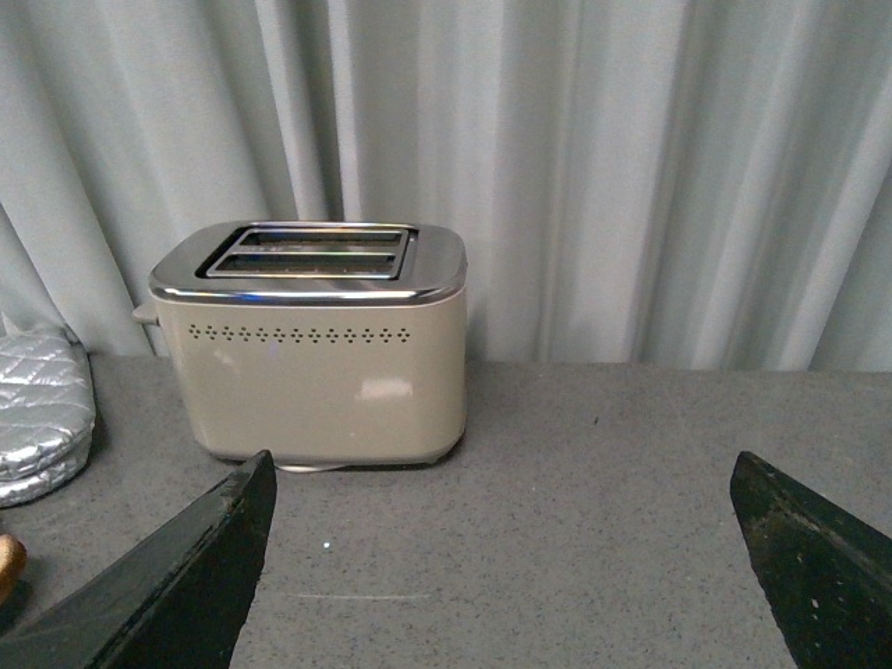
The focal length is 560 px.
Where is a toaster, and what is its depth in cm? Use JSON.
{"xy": [314, 350], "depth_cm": 42.4}
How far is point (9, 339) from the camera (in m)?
0.634
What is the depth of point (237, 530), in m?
0.083
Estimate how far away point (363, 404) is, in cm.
45.0
